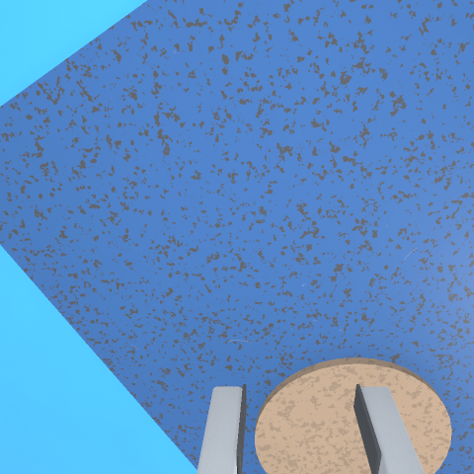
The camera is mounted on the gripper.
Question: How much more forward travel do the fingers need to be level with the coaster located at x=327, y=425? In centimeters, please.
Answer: Roughly 1.4 cm

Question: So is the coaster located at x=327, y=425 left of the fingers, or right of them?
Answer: Right

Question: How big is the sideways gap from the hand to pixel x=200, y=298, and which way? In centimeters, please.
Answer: Left: 4.0 cm

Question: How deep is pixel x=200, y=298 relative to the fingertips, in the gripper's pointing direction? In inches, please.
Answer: Roughly 0.8 in

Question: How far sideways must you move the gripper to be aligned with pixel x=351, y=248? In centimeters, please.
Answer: Right: 1.9 cm

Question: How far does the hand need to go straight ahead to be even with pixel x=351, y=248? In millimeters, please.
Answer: Roughly 20 mm

